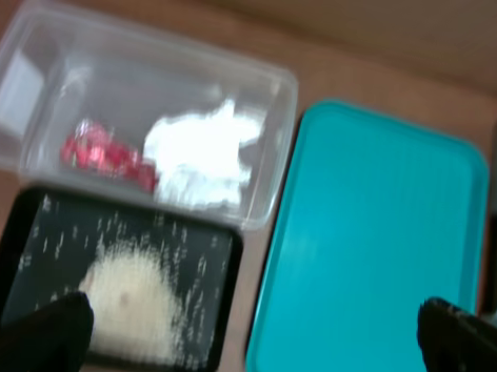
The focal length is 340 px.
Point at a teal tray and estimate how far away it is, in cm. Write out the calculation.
Location: (378, 235)
Edges: (274, 235), (477, 282)
Size in pixels = sqrt((477 - 274)^2 + (282 - 235)^2) = 208 px
Physical size: about 30.4 cm
Depth = focal length * physical size / size in pixels = 340 * 30.4 / 208 = 49.7 cm
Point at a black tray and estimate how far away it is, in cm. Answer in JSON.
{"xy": [56, 215], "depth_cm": 42.5}
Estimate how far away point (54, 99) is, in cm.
44.6
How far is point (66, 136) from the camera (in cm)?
44.3
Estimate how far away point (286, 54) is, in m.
0.525
